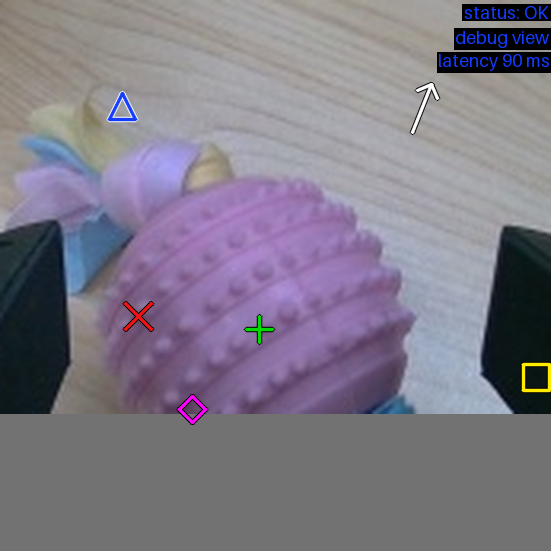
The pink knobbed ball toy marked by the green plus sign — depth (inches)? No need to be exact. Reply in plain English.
Roughly 4 in from the viewpoint.

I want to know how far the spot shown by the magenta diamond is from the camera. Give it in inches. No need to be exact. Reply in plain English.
Depth: 4 in.

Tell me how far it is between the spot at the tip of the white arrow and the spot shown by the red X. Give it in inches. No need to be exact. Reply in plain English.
About 5 in apart.

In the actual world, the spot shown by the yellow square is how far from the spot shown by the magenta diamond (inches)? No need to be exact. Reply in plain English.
Roughly 2 in.

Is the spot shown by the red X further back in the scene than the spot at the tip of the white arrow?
No

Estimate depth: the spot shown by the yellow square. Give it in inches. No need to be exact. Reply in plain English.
Depth: 4 in.

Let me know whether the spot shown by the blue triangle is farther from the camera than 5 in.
Yes

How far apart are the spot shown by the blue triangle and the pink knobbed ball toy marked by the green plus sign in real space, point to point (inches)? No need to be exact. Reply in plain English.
I get 4 in.

